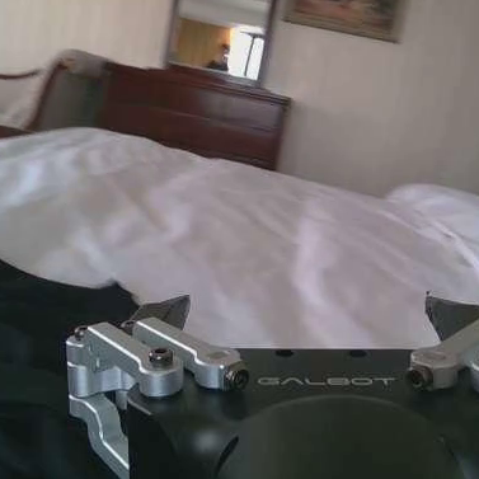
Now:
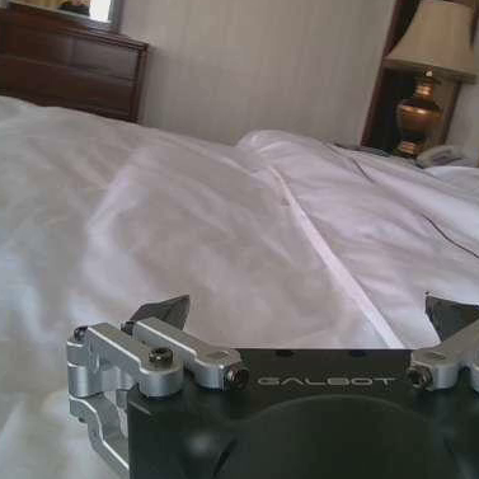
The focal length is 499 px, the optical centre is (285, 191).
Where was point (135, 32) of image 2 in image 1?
[278, 87]
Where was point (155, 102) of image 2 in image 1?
[292, 152]
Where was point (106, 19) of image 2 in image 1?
[253, 77]
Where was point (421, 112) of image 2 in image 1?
out of view
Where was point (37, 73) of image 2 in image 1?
[190, 126]
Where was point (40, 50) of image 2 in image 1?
[194, 105]
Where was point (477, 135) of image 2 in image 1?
out of view
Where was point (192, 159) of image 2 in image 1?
[360, 213]
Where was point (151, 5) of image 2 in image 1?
[293, 62]
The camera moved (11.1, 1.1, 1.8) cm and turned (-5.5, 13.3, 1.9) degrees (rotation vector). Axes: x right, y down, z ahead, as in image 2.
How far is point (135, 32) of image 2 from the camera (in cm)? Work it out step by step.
In image 1: (278, 87)
Lens distortion: small
With the camera's turn undone = (278, 87) rotated by (5.5, -13.3, -1.9) degrees = (153, 34)
Disparity in x = 153 - 135 = 18 px
Pixels from centre = 153 - 285 = -132 px
Depth = (focal length × move right - pixels from centre × move ahead) / disparity = (499 × 11.1 - (-132) × 1.8) / 18 = (5538.9 - (-237.6)) / 18 = 5776.5 / 18 = 320.9 cm
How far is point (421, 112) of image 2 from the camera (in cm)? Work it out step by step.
In image 1: out of view, so can't triangulate
Estimated depth ≈ 232.1 cm
